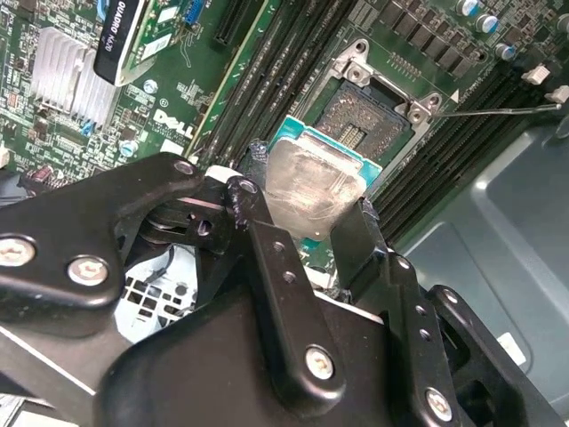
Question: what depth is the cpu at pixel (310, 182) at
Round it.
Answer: approx. 14 cm

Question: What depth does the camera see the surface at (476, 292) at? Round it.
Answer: approx. 20 cm

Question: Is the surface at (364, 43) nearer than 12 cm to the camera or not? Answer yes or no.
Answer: no

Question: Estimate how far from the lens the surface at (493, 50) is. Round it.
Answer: approx. 19 cm

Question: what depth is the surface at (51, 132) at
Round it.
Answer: approx. 23 cm

